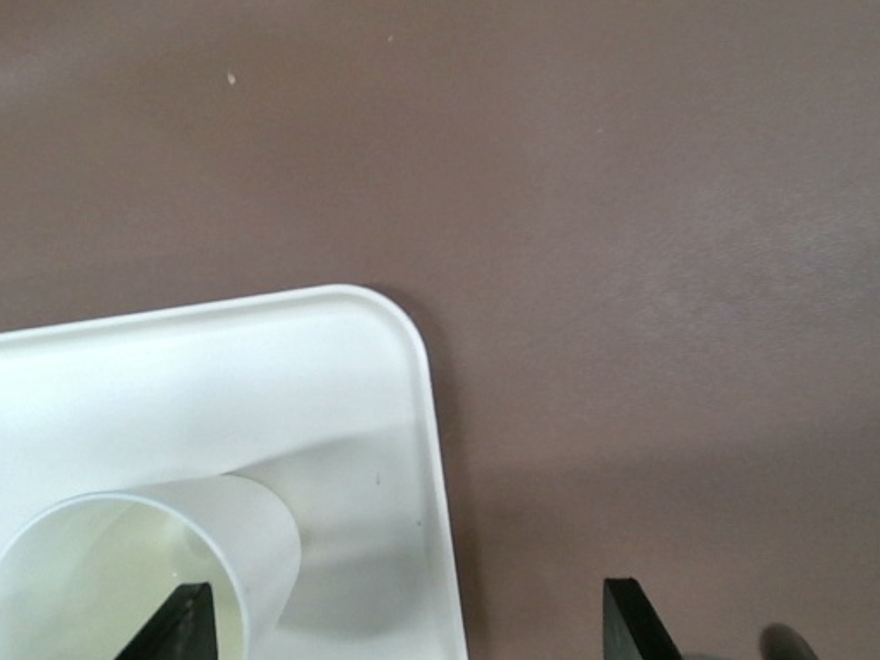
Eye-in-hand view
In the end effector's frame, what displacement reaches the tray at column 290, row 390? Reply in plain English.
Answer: 0.051 m left, 0.034 m up and 0.096 m forward to get there.
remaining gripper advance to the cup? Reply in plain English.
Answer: Approx. 0.054 m.
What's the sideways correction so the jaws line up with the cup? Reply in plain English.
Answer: Approximately 0.109 m left.
